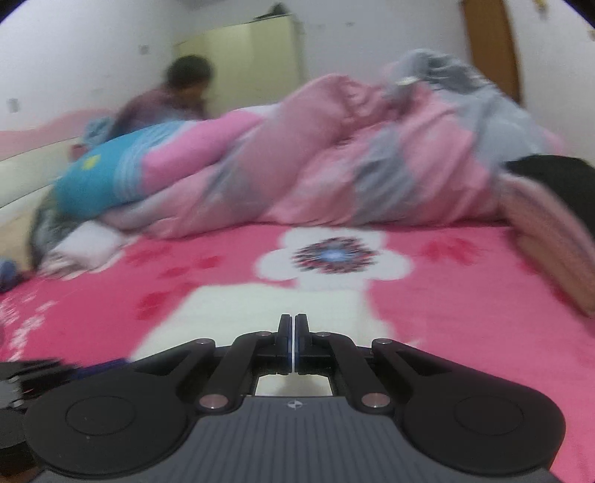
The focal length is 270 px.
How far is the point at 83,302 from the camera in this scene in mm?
380

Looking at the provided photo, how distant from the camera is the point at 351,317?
0.715 feet

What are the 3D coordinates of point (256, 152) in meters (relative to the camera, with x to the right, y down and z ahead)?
(-0.081, -0.211, 0.547)

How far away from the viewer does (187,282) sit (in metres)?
0.424

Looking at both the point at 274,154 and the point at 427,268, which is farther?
the point at 274,154

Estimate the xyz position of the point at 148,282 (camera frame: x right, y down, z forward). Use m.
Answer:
(-0.253, 0.049, 0.434)

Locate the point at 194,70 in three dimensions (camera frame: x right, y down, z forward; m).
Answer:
(-0.437, -0.803, 0.958)

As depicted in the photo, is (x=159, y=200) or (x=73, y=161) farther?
(x=73, y=161)

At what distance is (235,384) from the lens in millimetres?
61

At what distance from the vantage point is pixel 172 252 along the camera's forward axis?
0.540m

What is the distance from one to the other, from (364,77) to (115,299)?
252.5cm

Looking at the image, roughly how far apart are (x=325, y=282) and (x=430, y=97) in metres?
0.497

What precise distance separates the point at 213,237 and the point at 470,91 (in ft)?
2.465

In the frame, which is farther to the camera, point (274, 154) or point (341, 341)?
point (274, 154)

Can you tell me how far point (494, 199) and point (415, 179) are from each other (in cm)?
18.0

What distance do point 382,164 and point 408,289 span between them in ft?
0.833

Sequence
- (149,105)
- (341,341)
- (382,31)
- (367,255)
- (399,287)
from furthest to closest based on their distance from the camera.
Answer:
(382,31), (149,105), (367,255), (399,287), (341,341)

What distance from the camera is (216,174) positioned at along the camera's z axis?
0.559m

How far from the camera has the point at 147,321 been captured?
1.086 feet

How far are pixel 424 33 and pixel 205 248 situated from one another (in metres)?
2.745

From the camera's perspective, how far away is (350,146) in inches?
22.14

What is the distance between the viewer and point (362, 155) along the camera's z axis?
0.508m

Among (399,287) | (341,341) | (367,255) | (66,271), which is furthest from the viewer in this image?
(66,271)
